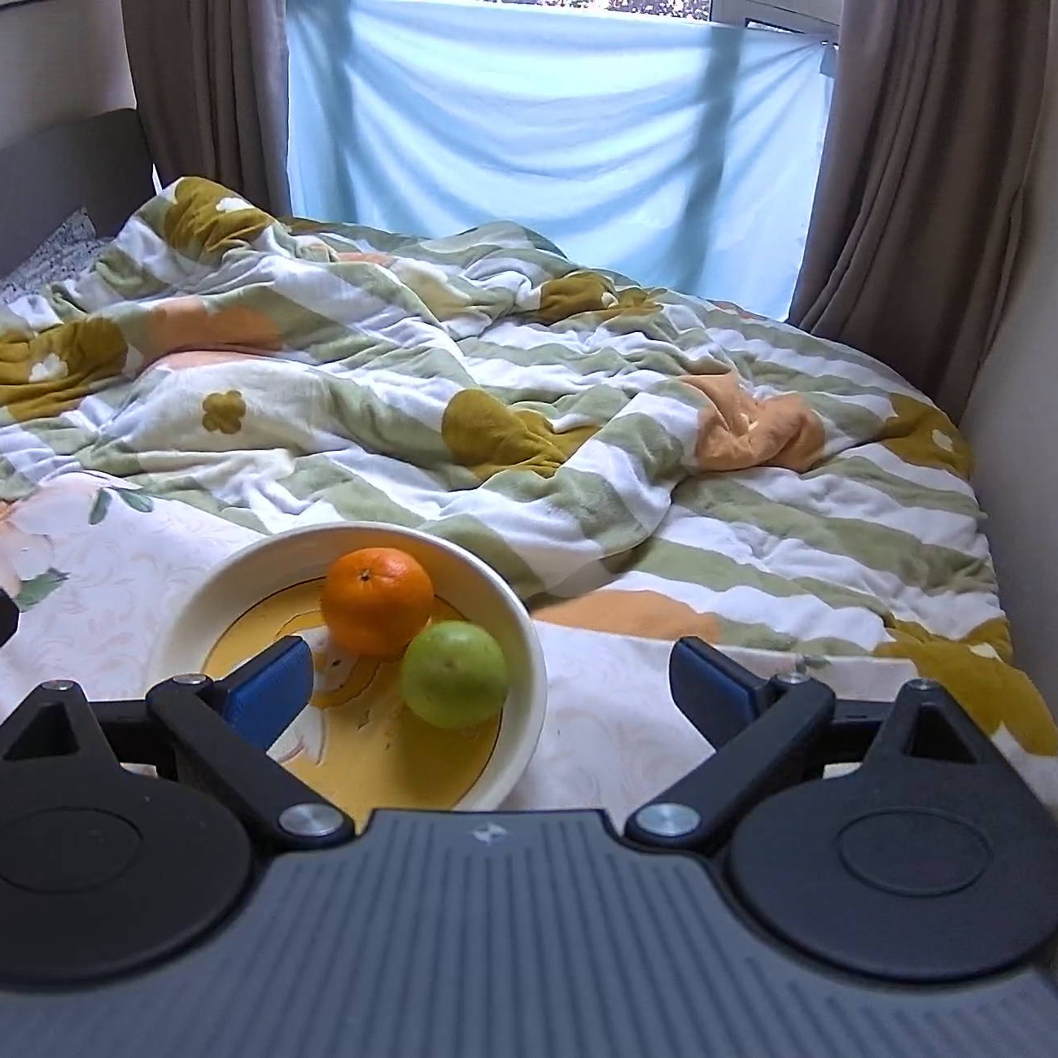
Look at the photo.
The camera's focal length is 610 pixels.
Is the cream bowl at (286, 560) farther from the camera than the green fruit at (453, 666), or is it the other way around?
The cream bowl is deeper.
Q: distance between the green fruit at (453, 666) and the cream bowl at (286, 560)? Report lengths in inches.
Close to 5.1 inches.
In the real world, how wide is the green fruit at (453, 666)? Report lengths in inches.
It measures about 1.8 inches.
